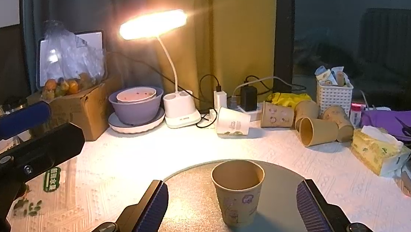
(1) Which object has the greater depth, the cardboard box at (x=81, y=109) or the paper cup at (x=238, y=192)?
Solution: The cardboard box is further away.
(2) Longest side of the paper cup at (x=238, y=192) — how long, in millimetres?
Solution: around 97 mm
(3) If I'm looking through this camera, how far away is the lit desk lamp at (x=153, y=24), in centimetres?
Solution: Close to 45.5 cm.
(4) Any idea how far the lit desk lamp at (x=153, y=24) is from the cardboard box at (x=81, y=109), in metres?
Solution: That's roughly 0.284 m.
